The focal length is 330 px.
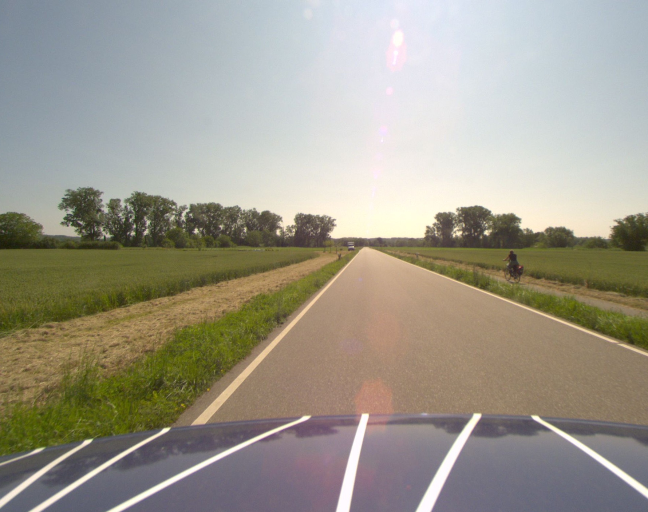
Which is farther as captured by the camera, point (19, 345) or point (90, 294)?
point (90, 294)

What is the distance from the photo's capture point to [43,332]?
9.11 metres

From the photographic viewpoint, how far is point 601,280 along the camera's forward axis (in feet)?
42.0

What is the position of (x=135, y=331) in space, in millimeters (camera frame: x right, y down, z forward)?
(-4501, 1837, 8874)

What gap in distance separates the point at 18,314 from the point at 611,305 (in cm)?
1663

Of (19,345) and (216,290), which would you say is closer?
(19,345)

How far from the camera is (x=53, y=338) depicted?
884 cm

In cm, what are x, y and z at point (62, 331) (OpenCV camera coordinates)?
(-641, 187, 928)

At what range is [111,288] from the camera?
13873mm

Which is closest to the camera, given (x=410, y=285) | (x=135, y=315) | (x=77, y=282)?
(x=135, y=315)

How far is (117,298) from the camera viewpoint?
11747 millimetres

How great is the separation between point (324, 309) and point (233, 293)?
23.4 ft

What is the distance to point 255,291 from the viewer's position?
15.6 m

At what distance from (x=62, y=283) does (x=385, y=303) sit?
16519mm

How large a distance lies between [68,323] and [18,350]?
2.01 m

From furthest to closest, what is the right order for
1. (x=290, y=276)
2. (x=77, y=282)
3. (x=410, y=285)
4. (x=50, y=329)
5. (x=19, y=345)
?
(x=290, y=276) → (x=77, y=282) → (x=410, y=285) → (x=50, y=329) → (x=19, y=345)

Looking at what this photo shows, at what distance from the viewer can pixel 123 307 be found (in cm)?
1193

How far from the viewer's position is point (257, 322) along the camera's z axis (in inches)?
259

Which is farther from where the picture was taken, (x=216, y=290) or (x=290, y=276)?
(x=290, y=276)

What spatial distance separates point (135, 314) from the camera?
11592mm

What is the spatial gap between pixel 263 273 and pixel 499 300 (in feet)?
61.3

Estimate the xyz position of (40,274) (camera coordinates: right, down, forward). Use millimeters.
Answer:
(-16680, 1091, 22358)

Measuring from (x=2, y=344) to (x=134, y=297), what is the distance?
4.40 metres
